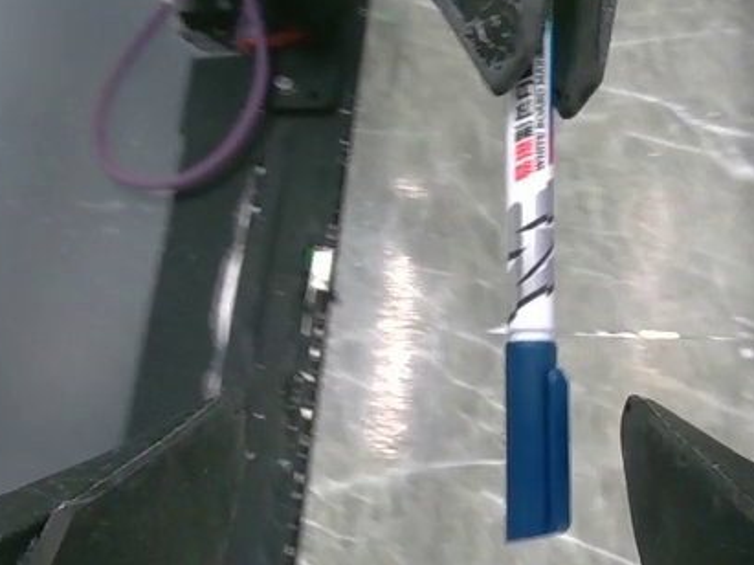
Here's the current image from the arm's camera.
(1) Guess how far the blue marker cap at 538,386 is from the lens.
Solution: About 14.3 centimetres
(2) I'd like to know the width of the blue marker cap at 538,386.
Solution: About 1.2 centimetres
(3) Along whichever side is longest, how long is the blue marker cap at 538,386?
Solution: About 3.8 centimetres
